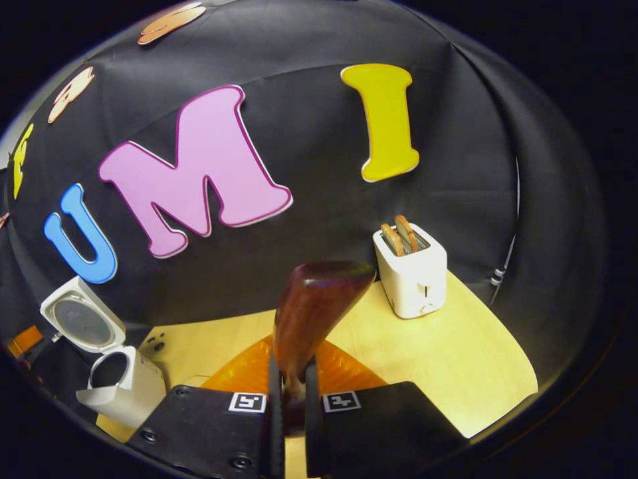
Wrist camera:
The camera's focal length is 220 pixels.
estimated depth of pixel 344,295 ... 73 millimeters.
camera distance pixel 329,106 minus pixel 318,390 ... 257 millimeters.
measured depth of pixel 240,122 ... 307 millimeters.
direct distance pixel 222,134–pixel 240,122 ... 39 millimeters.
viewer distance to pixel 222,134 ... 309 millimeters.
